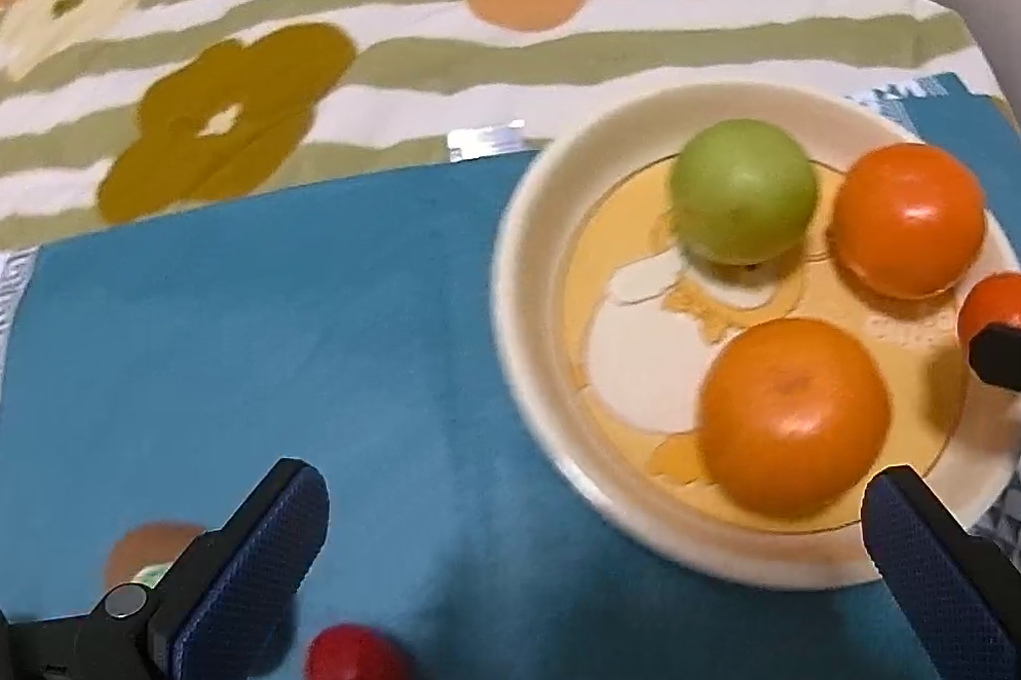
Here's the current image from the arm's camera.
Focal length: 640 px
In the photo, does the cream plate located at column 588, row 164 lie right or left of the green apple? Answer: left
Is a finger opening of 10 centimetres too small for the green apple? Answer: No
